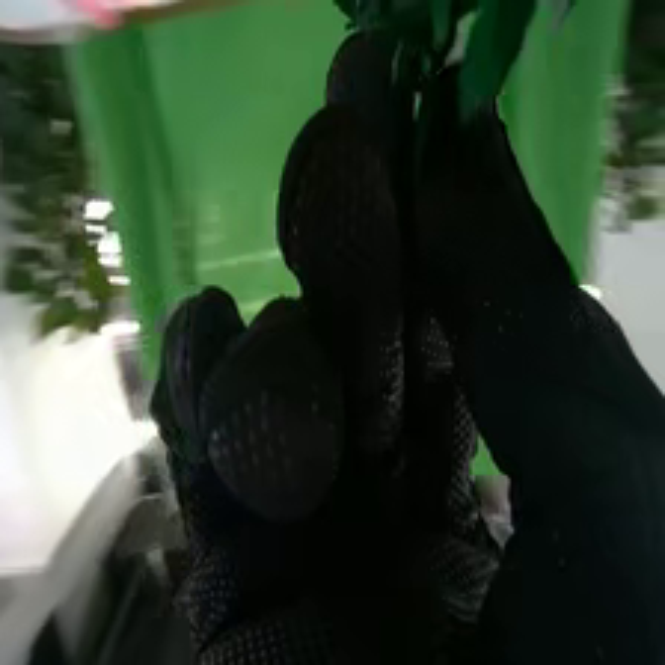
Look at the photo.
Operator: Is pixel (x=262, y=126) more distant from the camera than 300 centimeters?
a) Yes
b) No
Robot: b
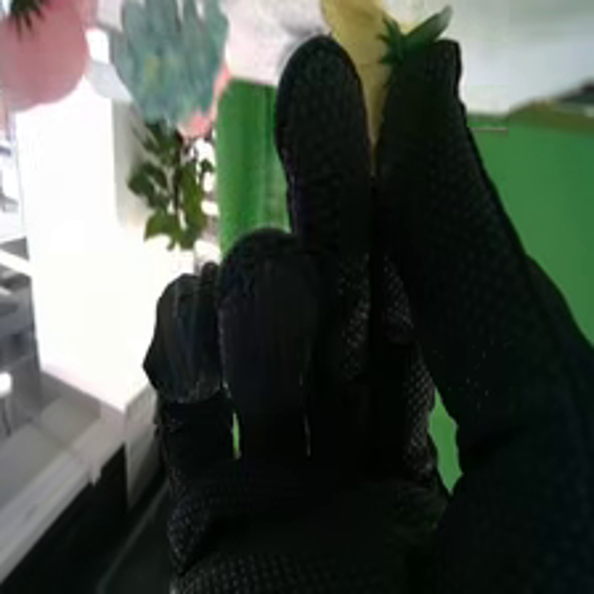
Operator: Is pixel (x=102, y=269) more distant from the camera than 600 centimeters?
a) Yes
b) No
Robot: b
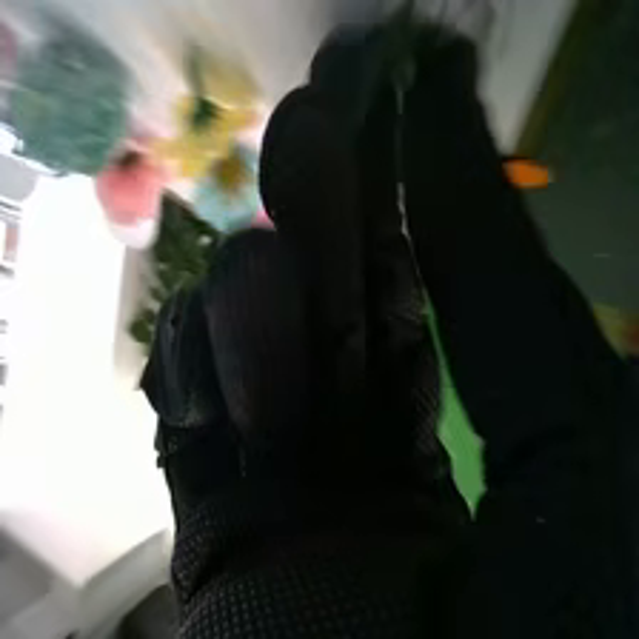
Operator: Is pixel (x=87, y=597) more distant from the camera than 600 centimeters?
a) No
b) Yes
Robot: a
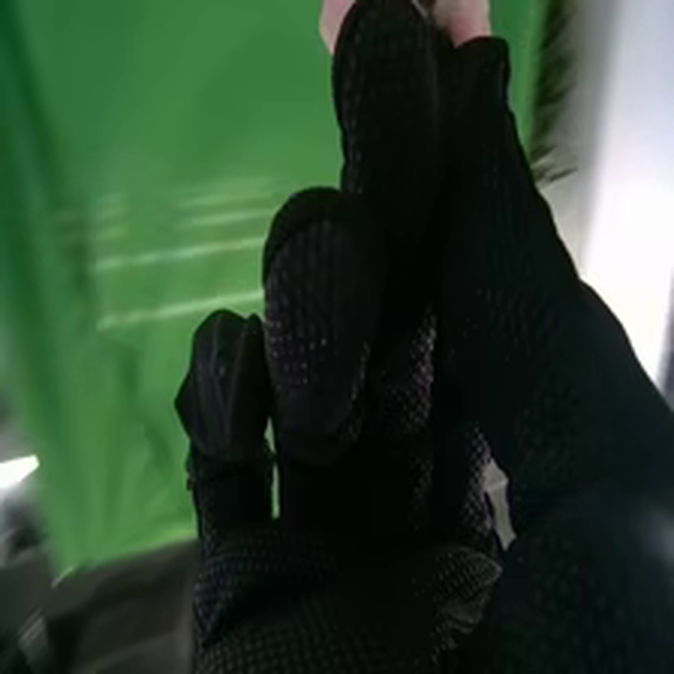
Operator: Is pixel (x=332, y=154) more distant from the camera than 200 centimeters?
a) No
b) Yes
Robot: a
